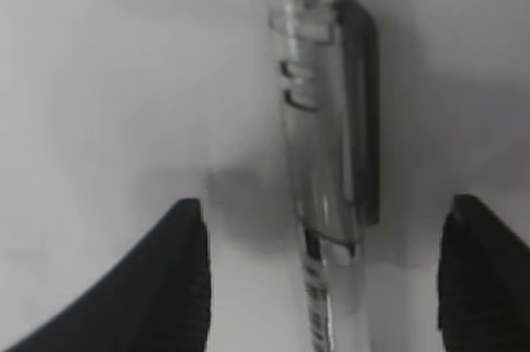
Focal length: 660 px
What's the horizontal offset of the pen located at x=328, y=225 from the tool tip in this view?
Right by 0.1 cm

